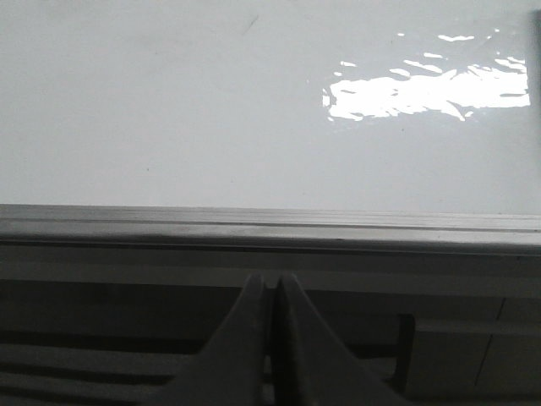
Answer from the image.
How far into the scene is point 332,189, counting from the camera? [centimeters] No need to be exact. 25
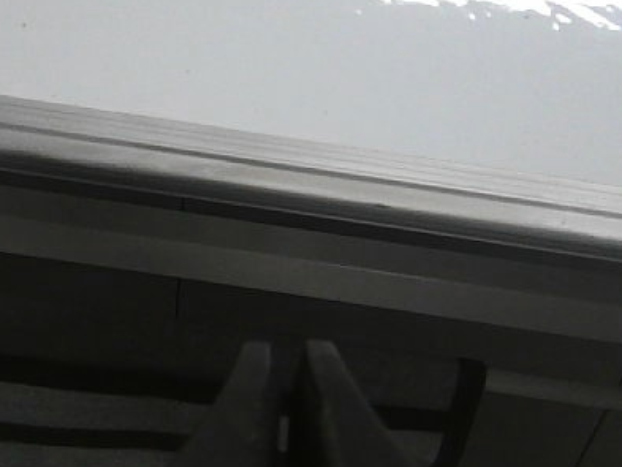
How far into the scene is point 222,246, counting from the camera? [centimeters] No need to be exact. 26
